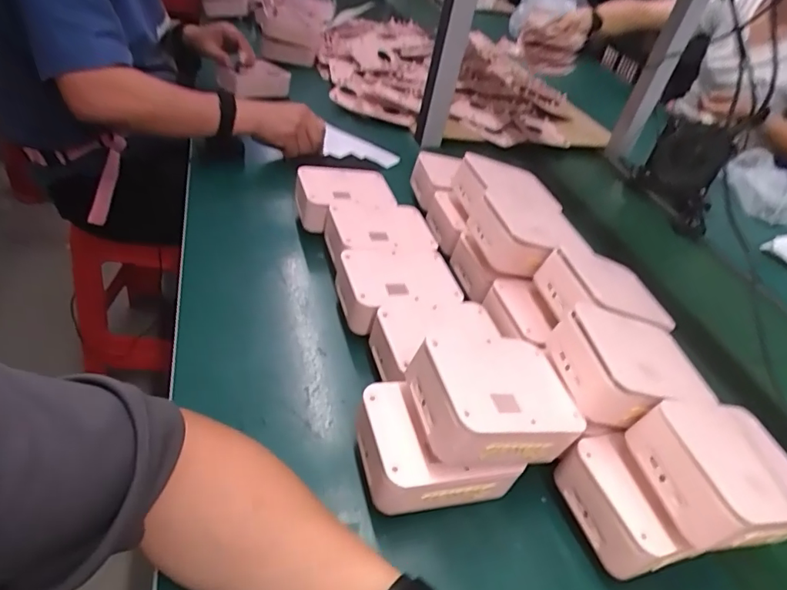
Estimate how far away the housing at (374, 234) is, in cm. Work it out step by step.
Endpoints: (325, 238), (425, 220)
True size ≈ 13.0 cm
Size in pixels = √((425 - 325)² + (238 - 220)²) = 102 px
Focal length ≈ 500 px
Distance = focal length × true size / size in pixels = 500 × 13.0 / 102 = 63.7 cm
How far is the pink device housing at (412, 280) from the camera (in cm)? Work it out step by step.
Endpoints: (336, 292), (462, 292)
True size ≈ 14.7 cm
Size in pixels = 462 - 336 = 126 px
Distance = focal length × true size / size in pixels = 500 × 14.7 / 126 = 58.3 cm
